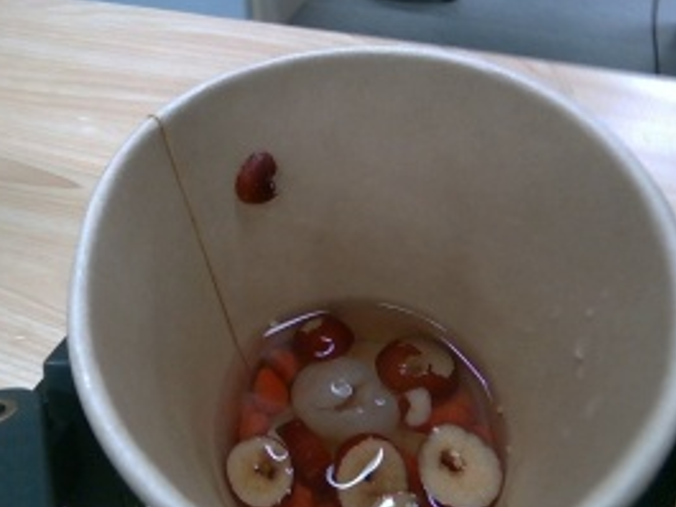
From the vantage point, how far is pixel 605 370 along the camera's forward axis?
0.08m

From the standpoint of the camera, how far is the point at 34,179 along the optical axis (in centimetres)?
26.0

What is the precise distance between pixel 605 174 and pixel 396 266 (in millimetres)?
66

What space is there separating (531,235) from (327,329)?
6.7cm

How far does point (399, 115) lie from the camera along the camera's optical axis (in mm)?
104

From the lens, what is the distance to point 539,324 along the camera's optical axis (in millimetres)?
104

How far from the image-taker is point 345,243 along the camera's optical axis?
13.8 centimetres

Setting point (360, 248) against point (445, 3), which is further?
point (445, 3)

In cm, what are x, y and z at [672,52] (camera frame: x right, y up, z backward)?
(89.3, 54.0, -154.6)

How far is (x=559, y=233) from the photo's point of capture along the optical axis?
0.09 metres

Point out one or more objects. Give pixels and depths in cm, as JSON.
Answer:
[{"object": "paper cup", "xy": [376, 273], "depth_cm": 14.7}]

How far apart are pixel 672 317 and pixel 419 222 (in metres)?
0.06

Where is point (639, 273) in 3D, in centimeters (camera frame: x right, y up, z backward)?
(4.1, -0.3, -7.7)

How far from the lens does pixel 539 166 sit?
9.3 cm

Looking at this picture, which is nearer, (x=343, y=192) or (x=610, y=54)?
(x=343, y=192)

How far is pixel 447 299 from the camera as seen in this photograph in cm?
14.0

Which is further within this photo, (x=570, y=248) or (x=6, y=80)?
(x=6, y=80)

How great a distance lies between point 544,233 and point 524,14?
1.88 metres
